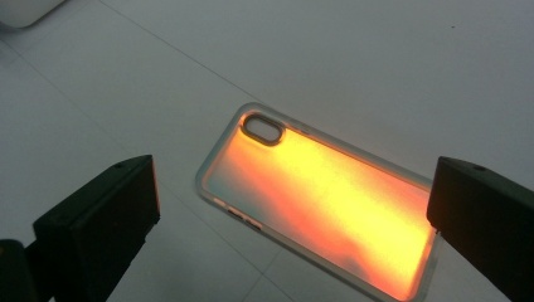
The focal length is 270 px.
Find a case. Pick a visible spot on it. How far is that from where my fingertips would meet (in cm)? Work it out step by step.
Where the fingertips would meet: pixel (288, 166), depth: about 11.2 cm
Case: pixel (290, 233), depth: about 16.8 cm
Ahead = object depth - fingertip depth = 16.8 - 11.2 = 5.6 cm
Right of the fingertips: about 0.6 cm
Down from the fingertips: about 4.4 cm
Straight-line distance = sqrt(ahead^2 + right^2 + down^2) = sqrt(5.6^2 + 0.6^2 + 4.4^2) = 7.1 cm
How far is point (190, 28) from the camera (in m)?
0.25
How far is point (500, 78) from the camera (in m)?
0.19
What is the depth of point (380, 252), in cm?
15.8
